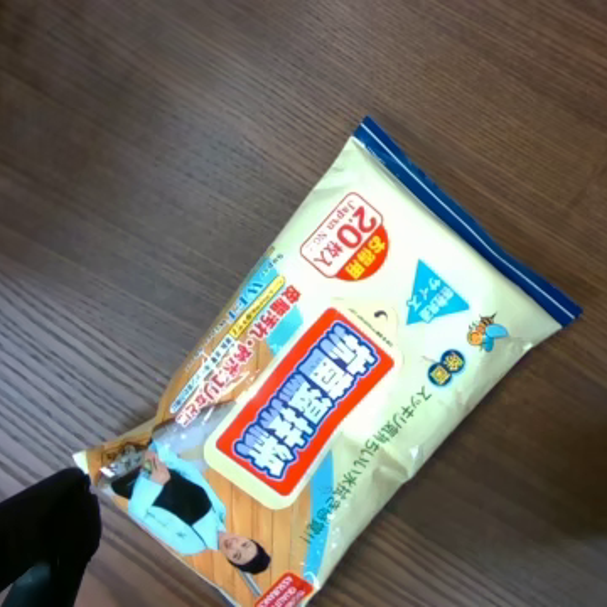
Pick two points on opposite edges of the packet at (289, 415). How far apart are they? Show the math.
True size ≈ 20.9 cm
Edge pixels: (169, 549), (470, 217)
Size in the image = √((470 − 169)² + (549 − 217)²) = 448 px
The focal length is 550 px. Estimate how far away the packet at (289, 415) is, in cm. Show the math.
Depth = focal length × true size ÷ size in the image = 550 × 20.9 ÷ 448 = 25.7 cm
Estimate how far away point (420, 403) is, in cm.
26.0
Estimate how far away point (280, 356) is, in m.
0.25
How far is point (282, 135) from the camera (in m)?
0.27
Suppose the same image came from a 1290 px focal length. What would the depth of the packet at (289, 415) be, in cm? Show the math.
Depth = focal length × true size ÷ size in the image = 1290 × 20.9 ÷ 448 = 60.2 cm
